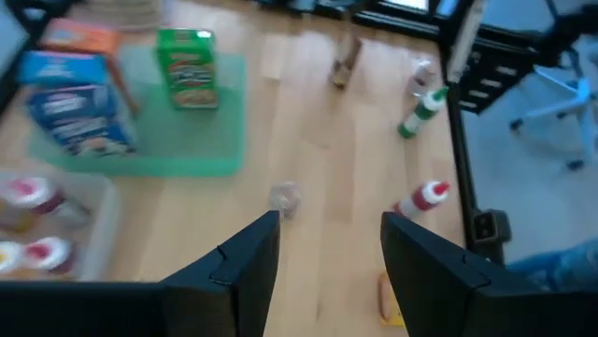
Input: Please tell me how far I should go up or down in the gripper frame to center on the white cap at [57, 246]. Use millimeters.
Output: 113 down
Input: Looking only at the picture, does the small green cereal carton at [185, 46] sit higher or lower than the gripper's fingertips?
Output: higher
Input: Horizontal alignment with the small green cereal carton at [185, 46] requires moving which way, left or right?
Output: left
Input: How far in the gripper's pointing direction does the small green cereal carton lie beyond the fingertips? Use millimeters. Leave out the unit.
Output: 317
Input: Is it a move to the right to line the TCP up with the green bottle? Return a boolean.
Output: true
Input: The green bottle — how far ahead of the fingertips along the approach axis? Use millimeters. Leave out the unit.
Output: 375
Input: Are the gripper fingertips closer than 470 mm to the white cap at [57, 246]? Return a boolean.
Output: true
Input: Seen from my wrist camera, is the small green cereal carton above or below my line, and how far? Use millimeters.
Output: 74 up
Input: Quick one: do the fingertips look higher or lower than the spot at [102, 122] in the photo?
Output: lower
